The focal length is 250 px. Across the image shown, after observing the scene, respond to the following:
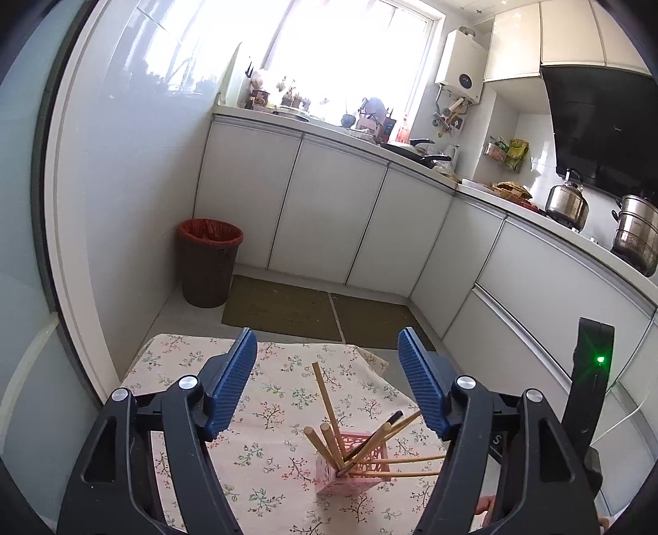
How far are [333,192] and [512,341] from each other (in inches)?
36.99

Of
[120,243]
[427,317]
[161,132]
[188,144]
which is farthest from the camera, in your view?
[427,317]

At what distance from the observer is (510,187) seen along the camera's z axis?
43.18 inches

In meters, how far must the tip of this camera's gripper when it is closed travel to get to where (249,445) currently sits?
0.321

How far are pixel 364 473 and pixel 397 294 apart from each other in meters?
1.219

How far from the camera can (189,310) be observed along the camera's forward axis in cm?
88.0

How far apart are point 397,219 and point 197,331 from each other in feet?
3.267

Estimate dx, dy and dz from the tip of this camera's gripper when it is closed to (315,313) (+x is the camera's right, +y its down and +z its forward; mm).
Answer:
(-66, 167, 1016)

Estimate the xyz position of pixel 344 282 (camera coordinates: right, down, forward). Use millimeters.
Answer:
(78, 69, 1308)

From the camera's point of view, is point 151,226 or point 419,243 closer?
point 151,226

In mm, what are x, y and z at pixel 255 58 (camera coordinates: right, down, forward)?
(-417, -1178, 1010)

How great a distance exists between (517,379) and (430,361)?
87.0 cm

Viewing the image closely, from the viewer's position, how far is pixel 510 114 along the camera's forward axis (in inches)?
46.45

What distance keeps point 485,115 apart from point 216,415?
1932 millimetres

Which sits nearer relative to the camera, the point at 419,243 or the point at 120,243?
the point at 120,243

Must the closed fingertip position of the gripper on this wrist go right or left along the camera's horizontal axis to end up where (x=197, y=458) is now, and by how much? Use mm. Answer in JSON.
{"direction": "left", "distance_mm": 34}

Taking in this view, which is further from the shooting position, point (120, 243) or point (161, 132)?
point (161, 132)

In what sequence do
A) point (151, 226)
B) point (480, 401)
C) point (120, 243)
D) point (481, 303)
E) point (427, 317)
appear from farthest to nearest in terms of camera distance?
point (427, 317)
point (481, 303)
point (151, 226)
point (120, 243)
point (480, 401)

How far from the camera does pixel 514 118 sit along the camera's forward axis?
1193 mm

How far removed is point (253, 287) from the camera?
3.850ft

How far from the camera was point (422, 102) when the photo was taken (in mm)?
1388

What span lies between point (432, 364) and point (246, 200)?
3.518 ft

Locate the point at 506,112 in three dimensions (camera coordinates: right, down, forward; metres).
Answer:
(1.225, -1.081, 1.176)

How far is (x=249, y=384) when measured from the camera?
0.413m

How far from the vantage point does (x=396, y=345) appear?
109.7cm

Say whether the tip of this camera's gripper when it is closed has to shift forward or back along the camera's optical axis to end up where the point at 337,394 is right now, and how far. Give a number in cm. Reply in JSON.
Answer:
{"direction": "forward", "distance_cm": 32.7}

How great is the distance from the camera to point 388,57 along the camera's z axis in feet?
4.311
